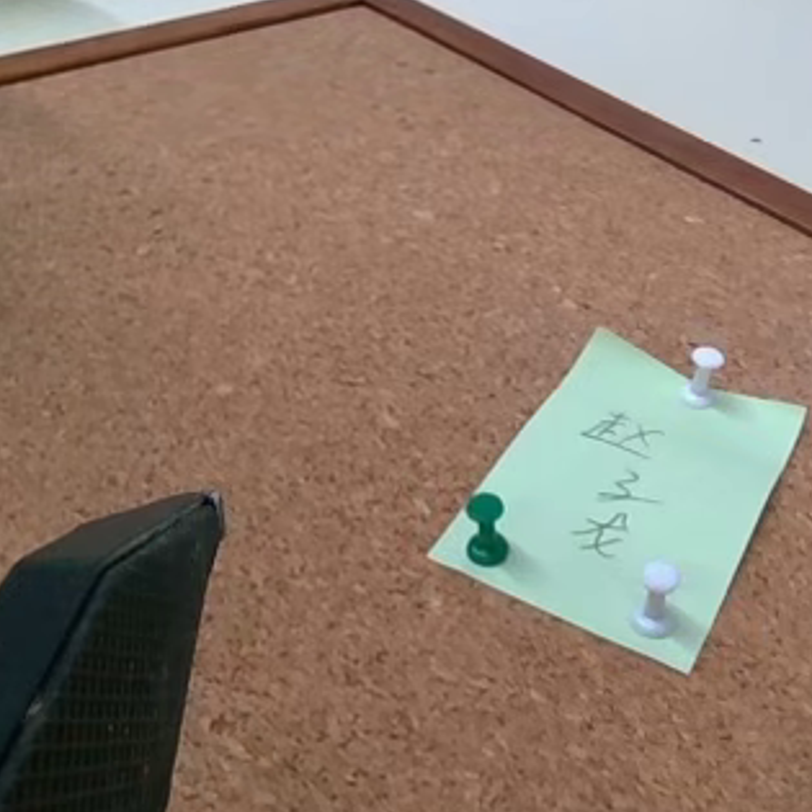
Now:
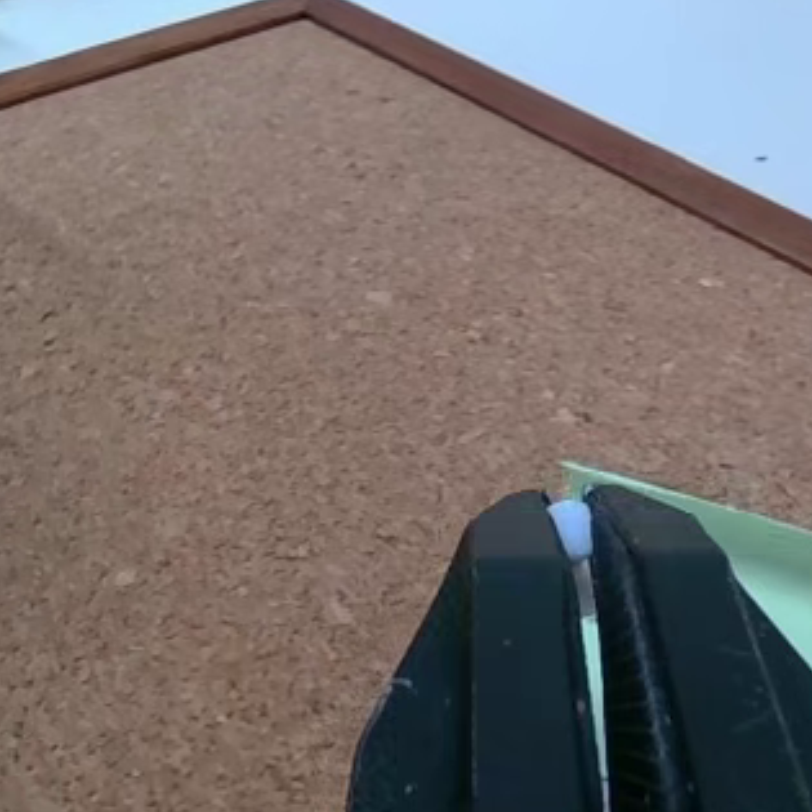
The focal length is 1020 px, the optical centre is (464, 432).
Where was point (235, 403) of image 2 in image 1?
[308, 281]
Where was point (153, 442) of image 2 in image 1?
[244, 303]
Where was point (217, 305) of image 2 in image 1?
[293, 214]
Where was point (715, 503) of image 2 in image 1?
[680, 369]
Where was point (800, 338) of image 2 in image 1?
[762, 263]
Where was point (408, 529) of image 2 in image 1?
[443, 371]
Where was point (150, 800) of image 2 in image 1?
[249, 525]
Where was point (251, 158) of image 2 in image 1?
[319, 109]
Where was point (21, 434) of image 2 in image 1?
[140, 292]
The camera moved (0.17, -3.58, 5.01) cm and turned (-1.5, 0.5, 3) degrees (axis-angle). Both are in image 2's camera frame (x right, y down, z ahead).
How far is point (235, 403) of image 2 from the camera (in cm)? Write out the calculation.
Same point in image 1: (308, 281)
Lens distortion: small
Without the rotation = (308, 281) rotated by (1.5, -0.5, -3) degrees = (290, 262)
Disparity in y = 262 − 403 = -141 px
Pixels from centre = 262 − 432 = -170 px
Depth = (focal length × move down − pixels from centre × move ahead) ÷ disparity = (1020 × (-3.58) − (-170) × 5.01) ÷ (-141) = (-3651.6 − (-851.7)) ÷ (-141) = -2799.9 ÷ (-141) = 19.9 cm
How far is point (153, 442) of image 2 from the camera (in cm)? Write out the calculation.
Same point in image 1: (244, 303)
Lens distortion: small
Without the rotation = (244, 303) rotated by (1.5, -0.5, -3) degrees = (227, 288)
Disparity in y = 288 − 442 = -154 px
Pixels from centre = 288 − 432 = -144 px
Depth = (focal length × move down − pixels from centre × move ahead) ÷ disparity = (1020 × (-3.58) − (-144) × 5.01) ÷ (-154) = (-3651.6 − (-721.44)) ÷ (-154) = -2930.16 ÷ (-154) = 19.0 cm
